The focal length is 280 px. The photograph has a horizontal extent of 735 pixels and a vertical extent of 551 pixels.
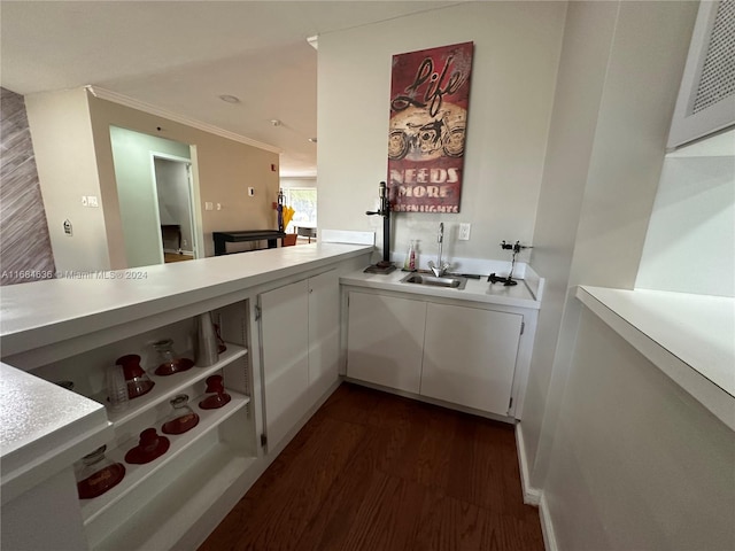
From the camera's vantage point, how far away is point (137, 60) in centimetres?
258

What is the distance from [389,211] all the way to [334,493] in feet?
5.45

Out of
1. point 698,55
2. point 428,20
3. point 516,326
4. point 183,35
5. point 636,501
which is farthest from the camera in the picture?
point 183,35

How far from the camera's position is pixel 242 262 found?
1.33 meters

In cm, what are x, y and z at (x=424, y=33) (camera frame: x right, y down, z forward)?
(37, -158, 184)

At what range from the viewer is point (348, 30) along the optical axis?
6.59ft

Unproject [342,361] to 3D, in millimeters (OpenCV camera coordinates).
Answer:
(-172, 596, 1954)

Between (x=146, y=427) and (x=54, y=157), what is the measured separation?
175 inches

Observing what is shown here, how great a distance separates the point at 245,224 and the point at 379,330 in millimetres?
4634

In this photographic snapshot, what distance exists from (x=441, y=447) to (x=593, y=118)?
1587 millimetres

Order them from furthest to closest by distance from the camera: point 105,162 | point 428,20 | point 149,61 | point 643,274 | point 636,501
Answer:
point 105,162
point 149,61
point 428,20
point 643,274
point 636,501

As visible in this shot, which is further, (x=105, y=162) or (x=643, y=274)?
(x=105, y=162)

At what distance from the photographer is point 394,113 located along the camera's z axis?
6.44 feet

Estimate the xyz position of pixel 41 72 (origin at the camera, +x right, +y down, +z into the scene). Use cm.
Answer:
(-335, -209, 289)

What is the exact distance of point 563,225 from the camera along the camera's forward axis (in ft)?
3.74

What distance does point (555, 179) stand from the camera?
4.57 ft

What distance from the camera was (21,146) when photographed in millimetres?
3475

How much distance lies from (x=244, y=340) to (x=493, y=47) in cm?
218

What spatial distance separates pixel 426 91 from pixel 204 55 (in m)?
2.00

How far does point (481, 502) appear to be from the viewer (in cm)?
122

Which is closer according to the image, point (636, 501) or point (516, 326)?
point (636, 501)

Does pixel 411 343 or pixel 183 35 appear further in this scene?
pixel 183 35

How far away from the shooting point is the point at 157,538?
3.09 feet
